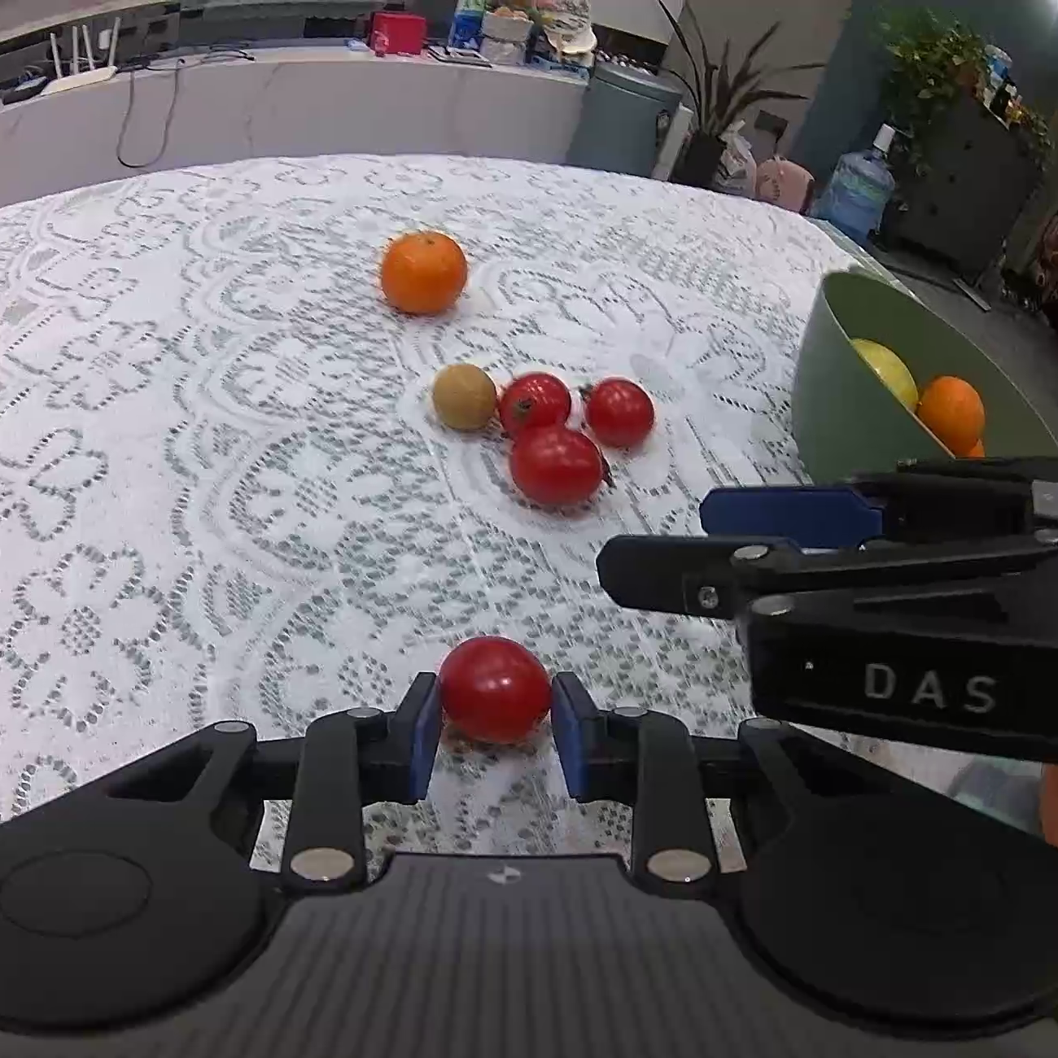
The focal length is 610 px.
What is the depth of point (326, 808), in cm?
7.3
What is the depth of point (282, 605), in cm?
18.5
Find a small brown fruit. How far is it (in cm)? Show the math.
Location: (464, 396)
Endpoints: (463, 363), (463, 432)
Size in the image = 432 − 363 = 69 px
Actual size ≈ 2.8 cm
Distance from the camera = focal length × actual size / size in the image = 610 × 2.8 / 69 = 24.8 cm
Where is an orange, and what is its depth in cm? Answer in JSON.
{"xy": [424, 271], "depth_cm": 26.6}
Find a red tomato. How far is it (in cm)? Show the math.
Location: (495, 688)
Endpoints: (494, 636), (494, 744)
Size in the image = 744 − 636 = 108 px
Actual size ≈ 2.9 cm
Distance from the camera = focal length × actual size / size in the image = 610 × 2.9 / 108 = 16.4 cm
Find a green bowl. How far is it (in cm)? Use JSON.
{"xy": [837, 382], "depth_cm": 22.6}
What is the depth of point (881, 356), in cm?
27.0
